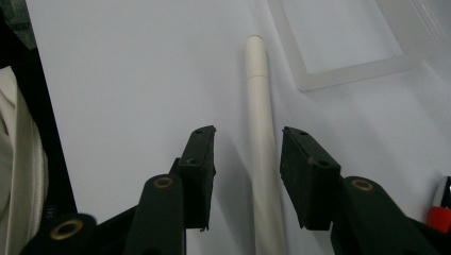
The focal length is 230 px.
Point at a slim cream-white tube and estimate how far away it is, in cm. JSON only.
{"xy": [269, 208], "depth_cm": 10.8}
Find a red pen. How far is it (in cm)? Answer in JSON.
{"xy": [438, 215], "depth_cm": 10.4}
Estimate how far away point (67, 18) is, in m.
0.165
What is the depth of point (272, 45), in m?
0.146
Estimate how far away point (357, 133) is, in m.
0.125
